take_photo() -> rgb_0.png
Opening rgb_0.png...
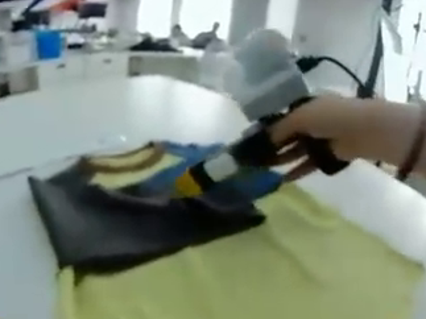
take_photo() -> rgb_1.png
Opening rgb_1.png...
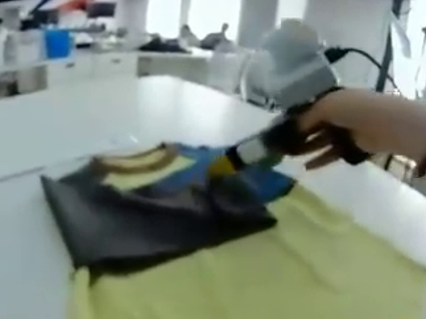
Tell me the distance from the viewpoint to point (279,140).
Around 24.5 centimeters.
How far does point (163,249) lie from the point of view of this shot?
Around 23.6 centimeters.
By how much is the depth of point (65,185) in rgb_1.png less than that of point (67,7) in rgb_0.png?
494.3 centimeters.
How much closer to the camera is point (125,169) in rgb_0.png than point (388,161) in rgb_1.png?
122.3 centimeters.
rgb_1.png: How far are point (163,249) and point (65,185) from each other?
Around 16.5 centimeters.
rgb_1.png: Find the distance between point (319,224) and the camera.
Around 32.3 centimeters.
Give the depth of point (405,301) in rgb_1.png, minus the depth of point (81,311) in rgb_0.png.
5.3 centimeters.
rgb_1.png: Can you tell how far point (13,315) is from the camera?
Around 14.8 centimeters.
